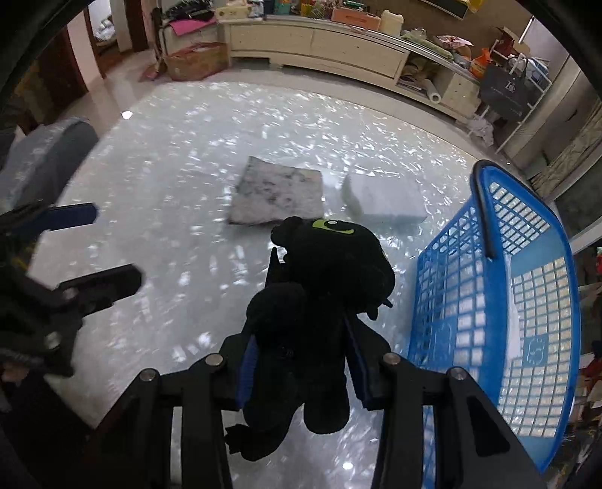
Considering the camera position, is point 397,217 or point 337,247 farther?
point 397,217

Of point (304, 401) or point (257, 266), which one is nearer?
point (304, 401)

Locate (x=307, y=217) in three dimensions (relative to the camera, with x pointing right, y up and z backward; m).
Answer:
(0.004, 0.034, -0.202)

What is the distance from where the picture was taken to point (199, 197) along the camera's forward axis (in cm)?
21.1

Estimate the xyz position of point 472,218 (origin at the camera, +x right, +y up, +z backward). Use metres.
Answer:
(0.117, 0.026, -0.126)

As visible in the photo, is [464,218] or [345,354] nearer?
[345,354]

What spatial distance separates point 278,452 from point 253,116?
375mm

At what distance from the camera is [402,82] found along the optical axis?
108.4 cm

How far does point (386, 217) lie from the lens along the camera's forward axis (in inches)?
8.37

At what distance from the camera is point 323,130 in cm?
26.9

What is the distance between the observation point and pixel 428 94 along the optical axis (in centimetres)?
106.8

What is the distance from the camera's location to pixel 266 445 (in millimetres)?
82

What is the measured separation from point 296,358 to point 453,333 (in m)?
0.11

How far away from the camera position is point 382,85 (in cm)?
111.1

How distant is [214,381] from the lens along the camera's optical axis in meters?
0.07

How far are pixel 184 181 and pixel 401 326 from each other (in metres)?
0.26

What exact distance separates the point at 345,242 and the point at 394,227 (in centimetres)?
14.2
